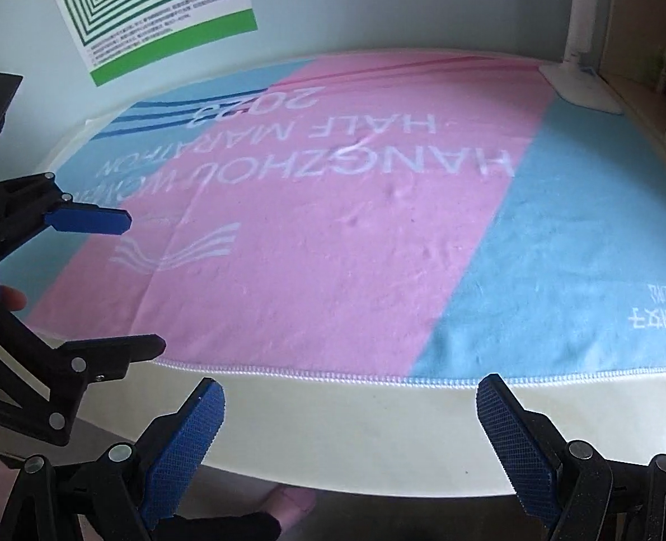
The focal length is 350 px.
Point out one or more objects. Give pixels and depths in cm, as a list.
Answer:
- desk [374,423]: 18.9 cm
- towel [346,238]: 27.4 cm

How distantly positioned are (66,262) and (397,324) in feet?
1.330

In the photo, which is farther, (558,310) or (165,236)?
(165,236)

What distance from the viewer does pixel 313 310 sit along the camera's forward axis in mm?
241

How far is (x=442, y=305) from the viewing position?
0.225 m

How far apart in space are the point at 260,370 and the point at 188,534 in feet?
1.559

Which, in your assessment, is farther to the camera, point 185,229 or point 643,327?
point 185,229

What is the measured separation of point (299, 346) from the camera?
0.227 meters

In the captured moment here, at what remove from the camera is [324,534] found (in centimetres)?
70.0

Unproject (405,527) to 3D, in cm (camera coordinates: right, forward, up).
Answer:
(17.8, 68.0, -65.3)

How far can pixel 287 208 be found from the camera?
307 mm

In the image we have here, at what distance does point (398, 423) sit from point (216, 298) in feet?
0.547

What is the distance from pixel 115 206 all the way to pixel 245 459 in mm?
367

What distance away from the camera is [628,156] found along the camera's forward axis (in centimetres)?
28.6

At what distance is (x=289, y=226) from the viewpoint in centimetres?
29.3

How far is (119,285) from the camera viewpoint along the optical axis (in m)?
0.296

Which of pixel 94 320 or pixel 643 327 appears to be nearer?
pixel 643 327

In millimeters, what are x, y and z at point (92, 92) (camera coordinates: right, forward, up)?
(-641, 649, 479)
